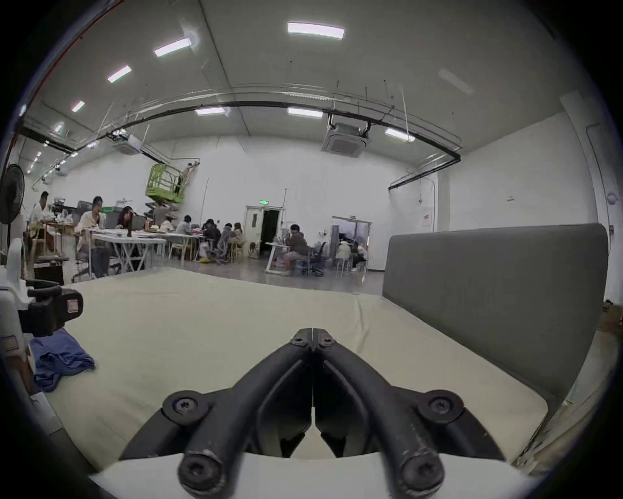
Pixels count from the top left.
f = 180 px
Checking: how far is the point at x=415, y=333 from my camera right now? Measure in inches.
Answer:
About 27.9 in.
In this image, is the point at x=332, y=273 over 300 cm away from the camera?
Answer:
Yes.
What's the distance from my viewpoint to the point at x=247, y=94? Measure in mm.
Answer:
About 4177 mm.
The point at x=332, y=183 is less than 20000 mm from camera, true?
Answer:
Yes.
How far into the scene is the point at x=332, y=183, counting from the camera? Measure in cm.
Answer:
About 723.1 cm.
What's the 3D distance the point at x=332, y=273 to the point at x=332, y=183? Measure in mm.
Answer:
About 3692 mm.
